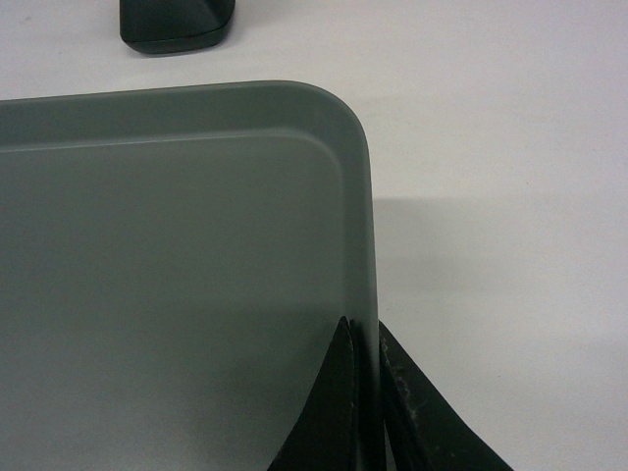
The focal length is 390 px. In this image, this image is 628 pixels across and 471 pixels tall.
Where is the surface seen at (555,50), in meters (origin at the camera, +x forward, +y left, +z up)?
(0.295, -0.180, 0.145)

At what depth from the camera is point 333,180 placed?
13.7 centimetres

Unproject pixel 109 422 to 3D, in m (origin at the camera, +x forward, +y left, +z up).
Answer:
(0.099, 0.054, -0.047)

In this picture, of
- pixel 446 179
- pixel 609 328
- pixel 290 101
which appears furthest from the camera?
pixel 446 179

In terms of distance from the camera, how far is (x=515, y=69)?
0.288m

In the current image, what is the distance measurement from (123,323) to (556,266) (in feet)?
0.635

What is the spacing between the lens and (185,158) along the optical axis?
14.5 centimetres

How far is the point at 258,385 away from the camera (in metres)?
0.102

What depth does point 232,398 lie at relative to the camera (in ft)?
0.329

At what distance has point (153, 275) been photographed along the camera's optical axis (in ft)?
0.390

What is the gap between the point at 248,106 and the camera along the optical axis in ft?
0.461

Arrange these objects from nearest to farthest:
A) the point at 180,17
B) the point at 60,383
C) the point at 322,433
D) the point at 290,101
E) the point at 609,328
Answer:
the point at 322,433 < the point at 60,383 < the point at 290,101 < the point at 609,328 < the point at 180,17

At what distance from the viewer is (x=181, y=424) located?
9.8 cm

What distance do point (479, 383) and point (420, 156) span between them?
0.458ft

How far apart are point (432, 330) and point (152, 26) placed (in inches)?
12.72

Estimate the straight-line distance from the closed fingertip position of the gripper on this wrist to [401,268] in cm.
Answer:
10.7

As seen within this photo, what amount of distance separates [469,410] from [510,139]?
0.171 metres

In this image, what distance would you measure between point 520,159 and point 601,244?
68 mm

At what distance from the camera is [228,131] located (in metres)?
0.148

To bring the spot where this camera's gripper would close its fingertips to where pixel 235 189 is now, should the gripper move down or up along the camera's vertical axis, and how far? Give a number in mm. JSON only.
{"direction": "up", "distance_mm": 41}

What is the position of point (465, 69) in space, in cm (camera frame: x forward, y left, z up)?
(29.3, -11.0, 13.0)

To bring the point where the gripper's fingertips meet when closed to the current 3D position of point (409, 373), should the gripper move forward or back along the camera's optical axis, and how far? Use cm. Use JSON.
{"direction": "back", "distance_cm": 2.2}

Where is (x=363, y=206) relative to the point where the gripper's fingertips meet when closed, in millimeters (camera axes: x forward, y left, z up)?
(14, -4, 33)

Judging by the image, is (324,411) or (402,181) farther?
(402,181)

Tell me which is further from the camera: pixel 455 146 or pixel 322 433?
pixel 455 146

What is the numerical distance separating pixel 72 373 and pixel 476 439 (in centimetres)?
10.2

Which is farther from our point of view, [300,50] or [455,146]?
[300,50]
